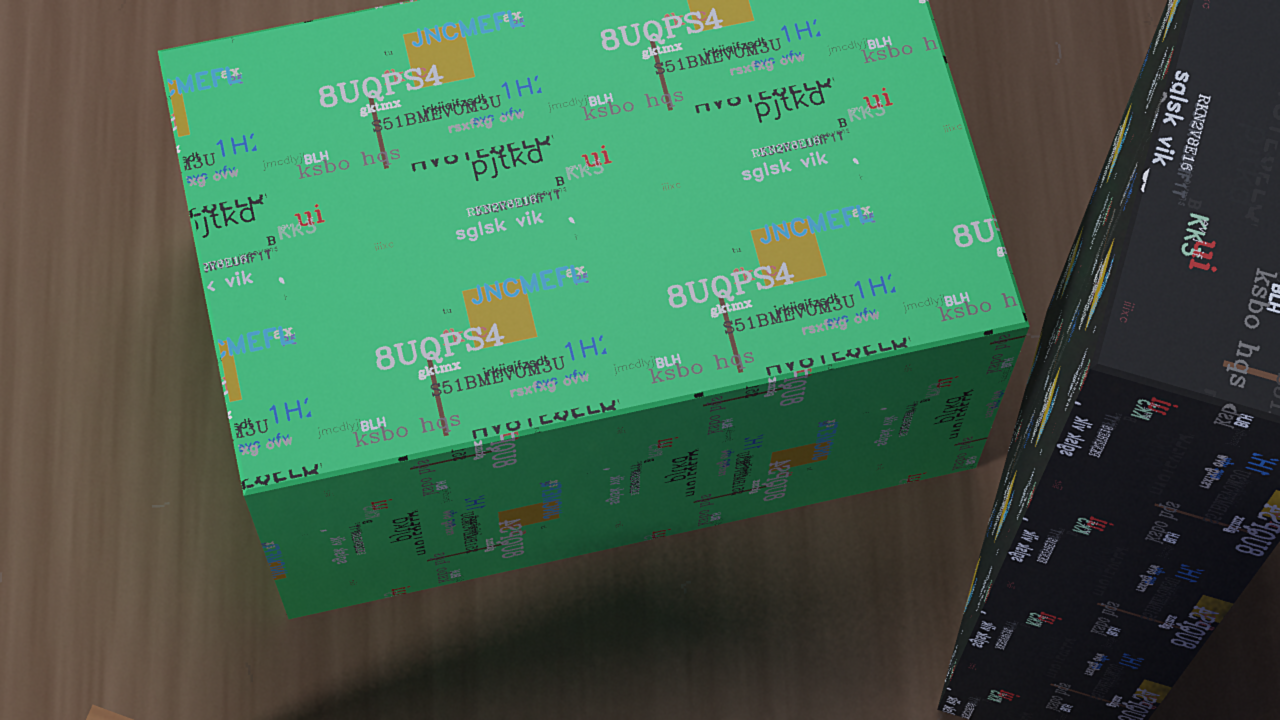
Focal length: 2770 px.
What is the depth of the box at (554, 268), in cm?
53.6
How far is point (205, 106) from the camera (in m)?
0.543
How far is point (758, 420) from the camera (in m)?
0.542
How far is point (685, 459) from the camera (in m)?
0.554
